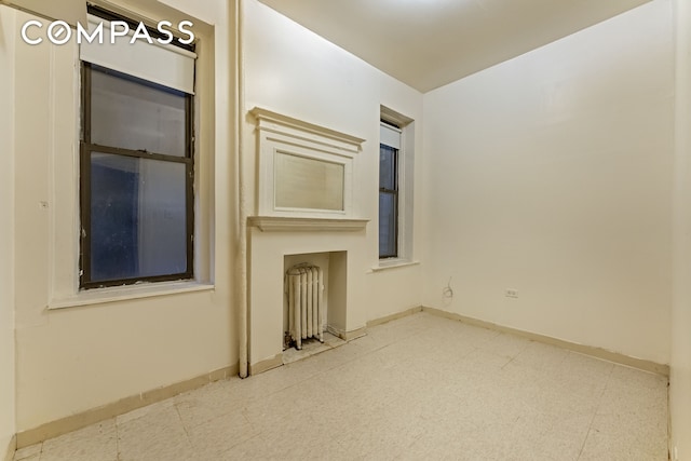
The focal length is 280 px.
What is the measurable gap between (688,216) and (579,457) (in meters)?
1.34

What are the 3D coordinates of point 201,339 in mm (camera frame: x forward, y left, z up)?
(2125, 1099, -831)

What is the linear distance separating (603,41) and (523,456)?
3.52 metres

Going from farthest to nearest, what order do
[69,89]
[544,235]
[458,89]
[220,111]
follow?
[458,89], [544,235], [220,111], [69,89]

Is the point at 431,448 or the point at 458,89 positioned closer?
the point at 431,448

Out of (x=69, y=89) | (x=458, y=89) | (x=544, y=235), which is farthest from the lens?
(x=458, y=89)

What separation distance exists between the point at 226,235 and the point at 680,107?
3.01m

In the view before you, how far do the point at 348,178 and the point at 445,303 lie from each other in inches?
86.2

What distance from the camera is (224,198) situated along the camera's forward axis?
223cm

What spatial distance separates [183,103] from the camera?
2.27 metres

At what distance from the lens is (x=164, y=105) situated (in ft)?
7.18

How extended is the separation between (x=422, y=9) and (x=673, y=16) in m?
1.96

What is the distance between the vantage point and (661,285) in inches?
93.8

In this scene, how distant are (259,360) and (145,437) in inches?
33.9

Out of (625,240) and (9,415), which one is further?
(625,240)

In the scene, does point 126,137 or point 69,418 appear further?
point 126,137

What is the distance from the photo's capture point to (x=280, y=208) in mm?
2504

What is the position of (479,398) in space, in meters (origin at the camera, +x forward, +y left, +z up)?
(2.00, -0.97, -1.21)

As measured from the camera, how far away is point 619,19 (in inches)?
100

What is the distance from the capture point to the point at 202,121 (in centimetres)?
228

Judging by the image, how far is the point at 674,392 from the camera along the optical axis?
1582mm

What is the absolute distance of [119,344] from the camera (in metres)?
1.80

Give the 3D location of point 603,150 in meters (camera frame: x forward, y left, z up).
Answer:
(2.63, -2.43, 0.75)
